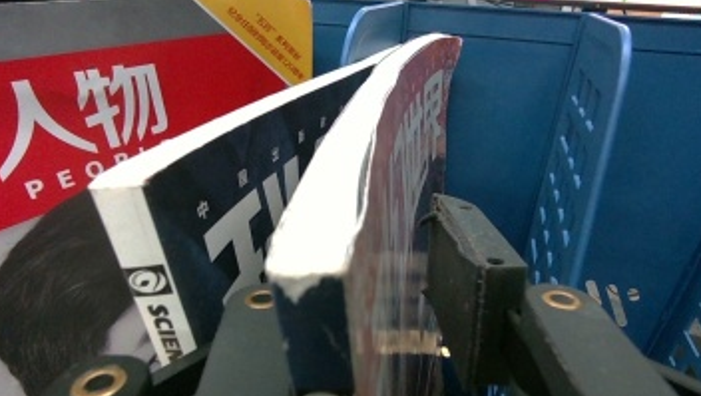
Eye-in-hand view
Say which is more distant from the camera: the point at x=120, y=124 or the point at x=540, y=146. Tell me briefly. The point at x=540, y=146 is farther.
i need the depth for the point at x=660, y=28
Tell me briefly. Close to 7.2 inches.
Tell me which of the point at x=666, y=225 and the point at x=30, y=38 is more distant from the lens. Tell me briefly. The point at x=666, y=225.
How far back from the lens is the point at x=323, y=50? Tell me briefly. The point at x=323, y=50 sits about 9.1 inches away.
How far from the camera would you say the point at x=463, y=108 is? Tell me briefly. Approximately 8.6 inches.
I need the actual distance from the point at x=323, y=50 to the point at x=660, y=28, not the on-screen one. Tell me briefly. About 6.0 inches.
